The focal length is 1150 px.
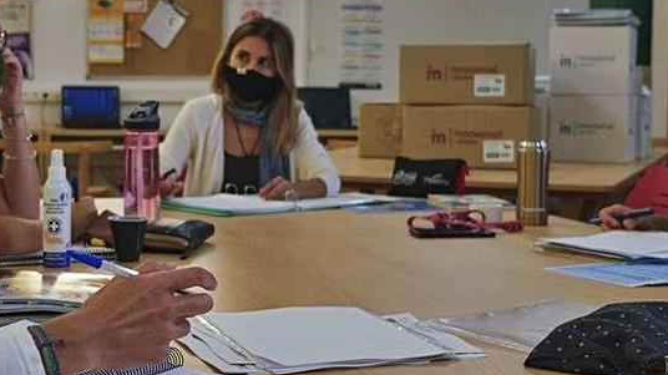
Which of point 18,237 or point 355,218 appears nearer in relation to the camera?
point 18,237

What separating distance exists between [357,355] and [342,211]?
1.52 meters

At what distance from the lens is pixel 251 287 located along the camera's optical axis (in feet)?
6.23

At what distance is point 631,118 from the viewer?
15.8ft

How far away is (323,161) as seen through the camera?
11.7 feet

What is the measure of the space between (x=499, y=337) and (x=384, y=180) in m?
2.48

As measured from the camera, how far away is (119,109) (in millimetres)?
6740

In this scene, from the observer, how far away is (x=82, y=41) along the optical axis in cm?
675

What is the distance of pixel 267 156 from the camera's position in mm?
3719

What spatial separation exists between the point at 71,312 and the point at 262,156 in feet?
7.98

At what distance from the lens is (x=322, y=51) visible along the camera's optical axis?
23.1 ft

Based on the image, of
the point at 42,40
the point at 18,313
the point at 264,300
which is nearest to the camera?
the point at 18,313

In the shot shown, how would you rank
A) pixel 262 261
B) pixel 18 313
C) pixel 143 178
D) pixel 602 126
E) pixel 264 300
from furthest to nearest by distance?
pixel 602 126 > pixel 143 178 > pixel 262 261 > pixel 264 300 > pixel 18 313

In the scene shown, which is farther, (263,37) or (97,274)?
(263,37)

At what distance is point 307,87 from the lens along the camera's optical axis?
6902 millimetres

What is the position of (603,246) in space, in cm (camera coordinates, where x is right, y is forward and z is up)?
(53, 231, -11)

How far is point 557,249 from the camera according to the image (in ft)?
7.78

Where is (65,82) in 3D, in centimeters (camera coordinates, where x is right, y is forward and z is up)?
(-159, 675, 62)

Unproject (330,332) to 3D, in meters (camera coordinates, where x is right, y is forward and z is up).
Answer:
(0.00, 1.56, -0.19)

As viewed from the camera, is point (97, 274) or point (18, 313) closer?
point (18, 313)

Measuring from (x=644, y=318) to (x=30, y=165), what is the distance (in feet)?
5.17

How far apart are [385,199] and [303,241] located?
721mm

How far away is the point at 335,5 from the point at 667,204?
406 centimetres
